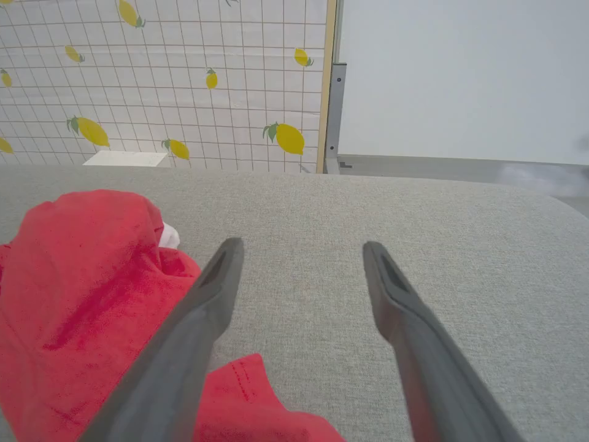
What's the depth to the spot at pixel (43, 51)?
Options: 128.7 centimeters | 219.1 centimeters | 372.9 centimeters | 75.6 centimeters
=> 75.6 centimeters
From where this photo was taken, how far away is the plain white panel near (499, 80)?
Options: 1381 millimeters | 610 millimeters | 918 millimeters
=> 918 millimeters
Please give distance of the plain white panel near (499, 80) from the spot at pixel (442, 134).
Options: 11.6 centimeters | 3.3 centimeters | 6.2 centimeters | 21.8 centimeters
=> 21.8 centimeters
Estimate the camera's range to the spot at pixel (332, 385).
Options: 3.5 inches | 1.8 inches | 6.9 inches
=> 6.9 inches
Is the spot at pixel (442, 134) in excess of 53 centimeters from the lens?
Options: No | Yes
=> Yes
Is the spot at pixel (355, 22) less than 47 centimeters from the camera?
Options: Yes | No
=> No
